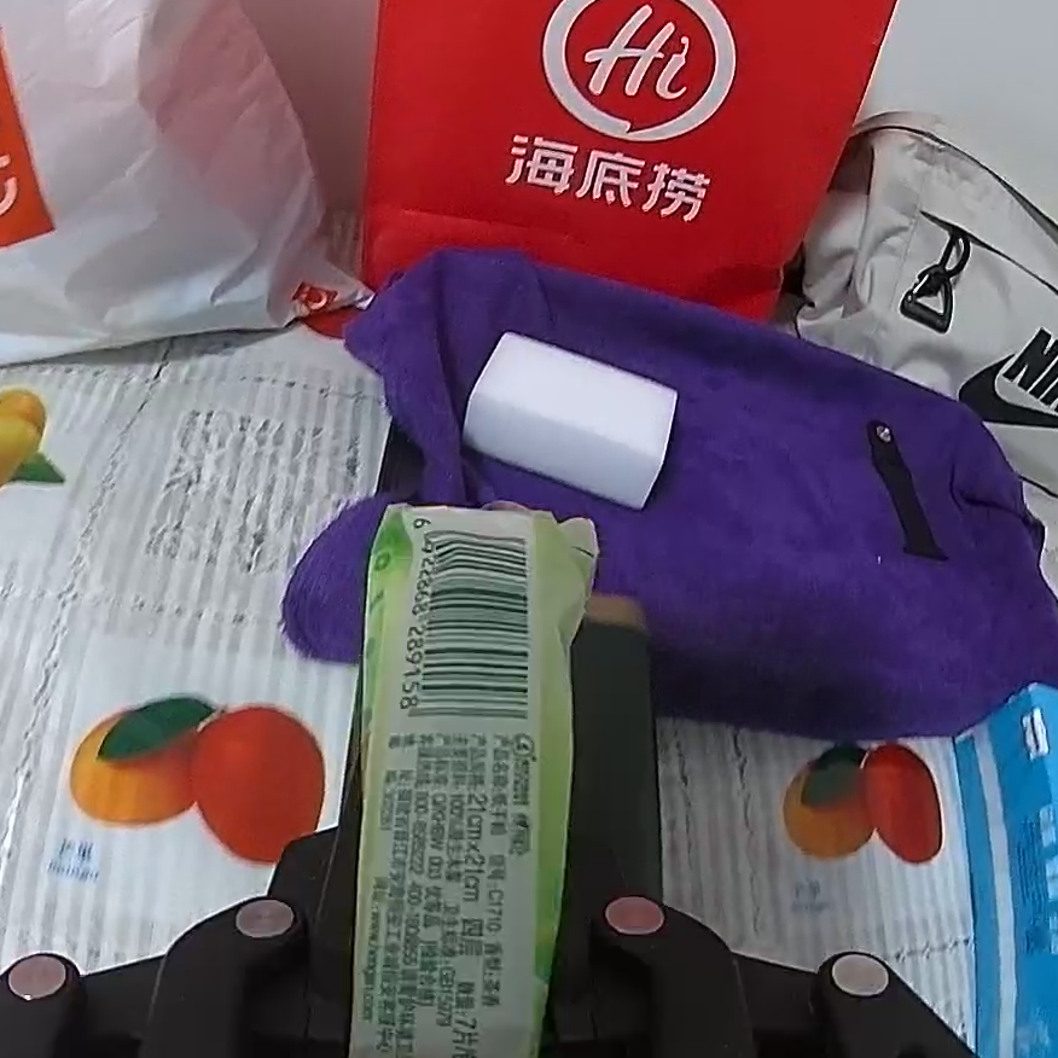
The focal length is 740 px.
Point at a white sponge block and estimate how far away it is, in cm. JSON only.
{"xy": [559, 414], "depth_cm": 28.2}
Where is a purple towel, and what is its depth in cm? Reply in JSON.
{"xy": [827, 562], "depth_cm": 30.8}
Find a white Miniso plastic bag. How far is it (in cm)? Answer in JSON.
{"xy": [48, 137], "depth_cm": 19.5}
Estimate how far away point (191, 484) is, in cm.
28.4
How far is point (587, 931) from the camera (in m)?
0.079
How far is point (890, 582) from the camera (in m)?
0.309
